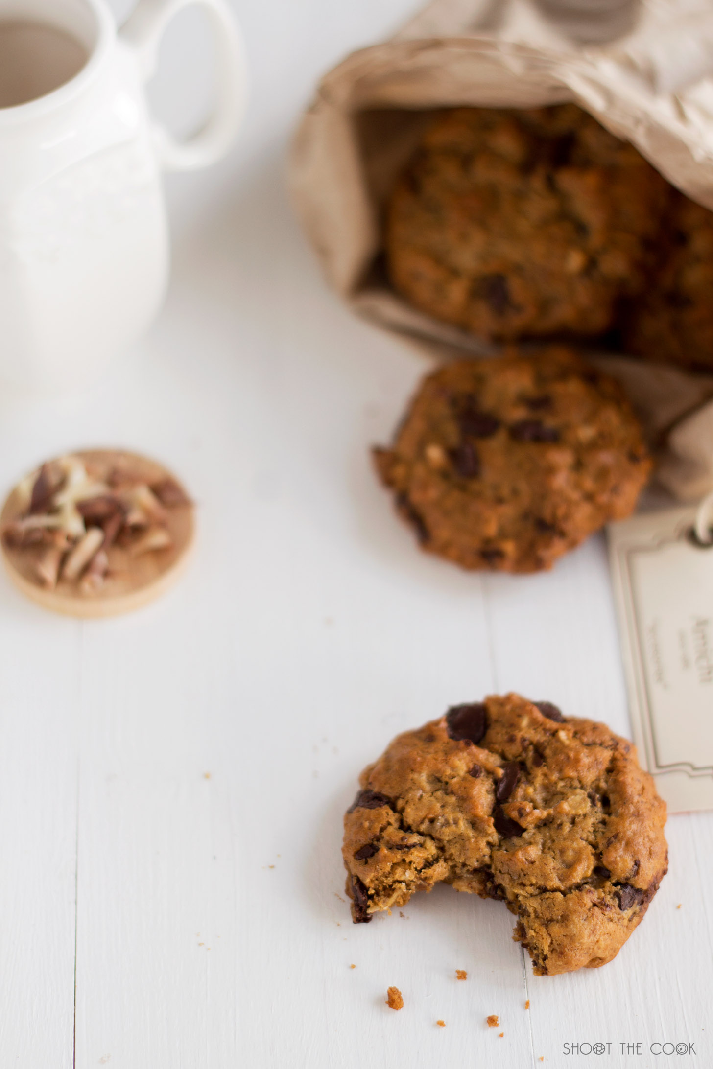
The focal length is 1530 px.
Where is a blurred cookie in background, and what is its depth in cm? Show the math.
Position in the image: (524, 221)
Edge pixels: (387, 225), (661, 217)
Span in pixels = √((661 − 387)² + (225 − 217)²) = 274 px
Actual span ≈ 8.2 cm
Distance from the camera = focal length × actual span / span in pixels = 1530 × 8.2 / 274 = 45.8 cm
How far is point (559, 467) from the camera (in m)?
0.435
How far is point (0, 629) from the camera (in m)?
0.433
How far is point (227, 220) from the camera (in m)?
0.510
